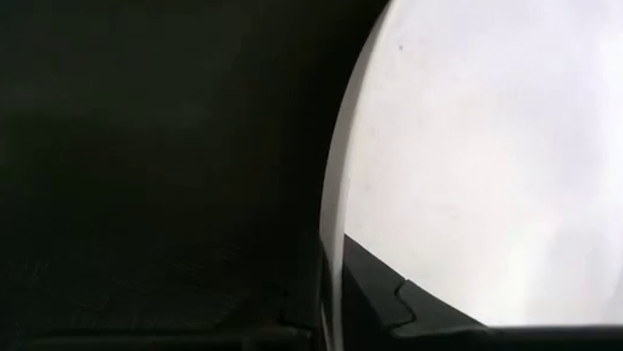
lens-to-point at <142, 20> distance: 9.7 cm
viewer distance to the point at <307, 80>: 12.2 cm
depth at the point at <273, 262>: 11.5 cm
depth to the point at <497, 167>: 16.3 cm
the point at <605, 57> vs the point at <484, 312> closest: The point at <484, 312>
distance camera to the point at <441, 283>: 14.2 cm
